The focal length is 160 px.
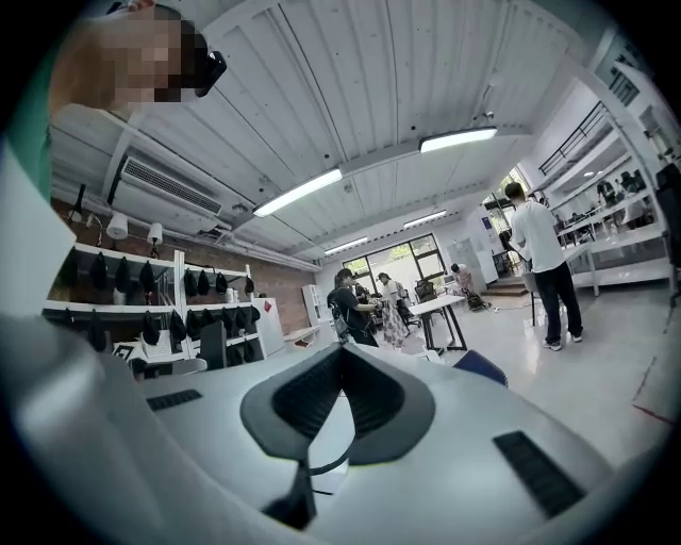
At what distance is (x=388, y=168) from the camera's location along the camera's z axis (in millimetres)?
2287

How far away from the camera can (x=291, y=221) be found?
3.139 meters

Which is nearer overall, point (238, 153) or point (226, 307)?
point (238, 153)

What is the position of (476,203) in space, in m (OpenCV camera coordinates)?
(3.938, -1.916, 3.811)

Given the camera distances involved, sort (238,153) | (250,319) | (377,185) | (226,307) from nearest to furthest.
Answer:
(238,153) → (226,307) → (250,319) → (377,185)

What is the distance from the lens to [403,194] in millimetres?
3130

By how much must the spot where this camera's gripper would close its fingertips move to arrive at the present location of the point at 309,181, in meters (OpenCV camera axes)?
(-0.380, -1.032, 1.565)

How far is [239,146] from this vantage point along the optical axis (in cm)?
128.6

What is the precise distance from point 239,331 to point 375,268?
3976 mm

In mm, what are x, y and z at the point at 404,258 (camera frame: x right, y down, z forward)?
(1854, -308, 4693)

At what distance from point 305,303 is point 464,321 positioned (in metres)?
4.100

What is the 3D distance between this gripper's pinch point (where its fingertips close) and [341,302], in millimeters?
1911

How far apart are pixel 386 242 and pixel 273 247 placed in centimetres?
328.8

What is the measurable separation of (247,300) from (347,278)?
1.455m

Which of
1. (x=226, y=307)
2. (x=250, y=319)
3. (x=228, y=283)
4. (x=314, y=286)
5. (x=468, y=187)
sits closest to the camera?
(x=226, y=307)

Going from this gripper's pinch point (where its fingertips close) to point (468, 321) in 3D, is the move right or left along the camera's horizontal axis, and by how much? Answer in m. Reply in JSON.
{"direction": "right", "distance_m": 2.503}

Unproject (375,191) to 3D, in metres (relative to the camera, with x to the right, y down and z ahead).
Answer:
(0.592, -1.449, 2.830)

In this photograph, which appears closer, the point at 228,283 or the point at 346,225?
the point at 228,283

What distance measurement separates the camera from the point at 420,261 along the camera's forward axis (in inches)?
181.80

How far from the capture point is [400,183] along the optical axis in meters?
2.731

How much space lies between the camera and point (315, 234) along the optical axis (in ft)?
13.161

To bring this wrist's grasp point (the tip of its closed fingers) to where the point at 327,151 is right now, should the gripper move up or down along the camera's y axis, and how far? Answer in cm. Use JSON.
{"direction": "up", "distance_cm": 149.4}

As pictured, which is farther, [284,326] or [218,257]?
[284,326]

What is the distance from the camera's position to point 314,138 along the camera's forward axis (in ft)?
4.962

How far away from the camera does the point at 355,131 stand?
1.523 meters

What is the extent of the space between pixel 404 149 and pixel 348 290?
6.499ft

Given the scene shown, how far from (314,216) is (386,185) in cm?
153.2
